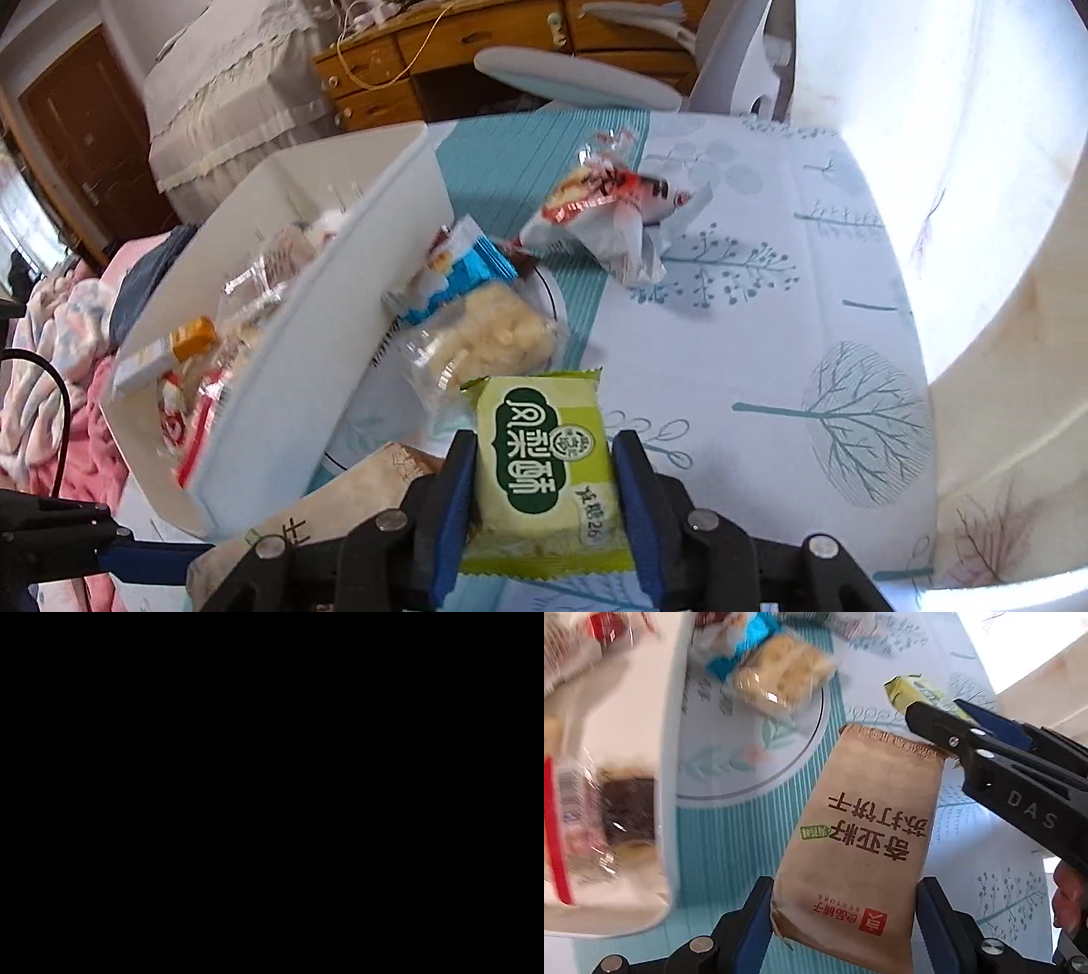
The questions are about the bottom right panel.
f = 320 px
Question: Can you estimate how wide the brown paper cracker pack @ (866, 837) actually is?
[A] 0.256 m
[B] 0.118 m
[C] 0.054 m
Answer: [C] 0.054 m

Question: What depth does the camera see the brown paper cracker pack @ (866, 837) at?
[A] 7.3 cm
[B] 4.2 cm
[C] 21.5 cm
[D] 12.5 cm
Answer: [D] 12.5 cm

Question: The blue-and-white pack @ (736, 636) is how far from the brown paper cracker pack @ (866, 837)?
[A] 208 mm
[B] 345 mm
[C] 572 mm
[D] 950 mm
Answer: [A] 208 mm

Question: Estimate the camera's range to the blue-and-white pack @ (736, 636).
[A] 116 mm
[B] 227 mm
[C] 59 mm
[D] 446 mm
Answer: [B] 227 mm

